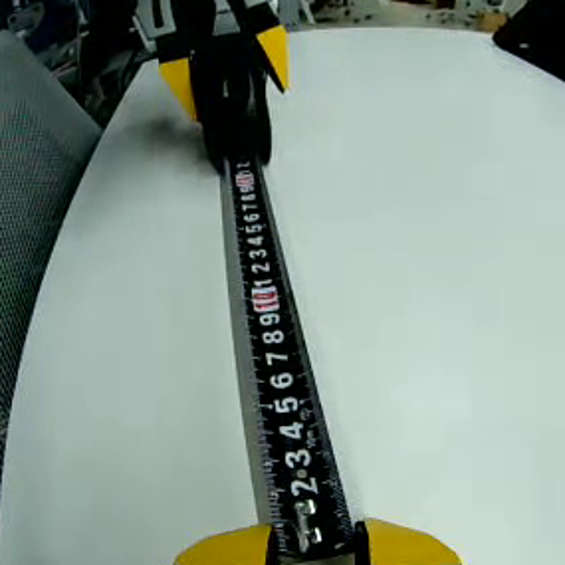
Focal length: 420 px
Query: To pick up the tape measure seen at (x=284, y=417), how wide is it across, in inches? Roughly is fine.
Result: 1 inch
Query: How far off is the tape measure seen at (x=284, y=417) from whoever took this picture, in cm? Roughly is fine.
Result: 14 centimeters
